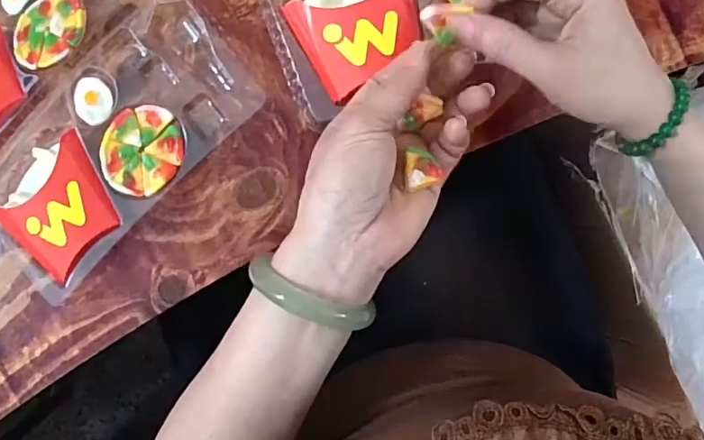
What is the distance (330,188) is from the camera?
26.6cm

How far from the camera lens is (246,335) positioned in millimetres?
286

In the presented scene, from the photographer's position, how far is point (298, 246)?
27.3 cm

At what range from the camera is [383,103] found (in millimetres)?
271

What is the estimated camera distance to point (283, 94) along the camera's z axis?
0.352 meters

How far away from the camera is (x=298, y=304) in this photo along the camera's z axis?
0.281 meters

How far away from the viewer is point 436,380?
40.7 cm

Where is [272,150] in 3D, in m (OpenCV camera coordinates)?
(-0.052, -0.046, 0.358)

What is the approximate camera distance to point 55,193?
32.1 cm

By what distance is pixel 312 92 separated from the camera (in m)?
0.338
